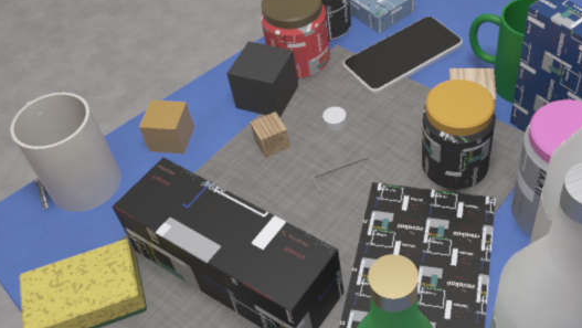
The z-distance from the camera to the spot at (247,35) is 194 centimetres.
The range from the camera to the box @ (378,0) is 91 centimetres.
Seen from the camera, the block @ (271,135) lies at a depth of 77 centimetres.
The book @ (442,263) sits 67 centimetres from the camera.
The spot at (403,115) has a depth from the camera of 81 centimetres.
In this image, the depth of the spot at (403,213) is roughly 71 centimetres.
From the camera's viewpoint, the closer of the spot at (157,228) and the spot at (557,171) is the spot at (557,171).
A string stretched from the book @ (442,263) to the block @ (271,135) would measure 24 centimetres.
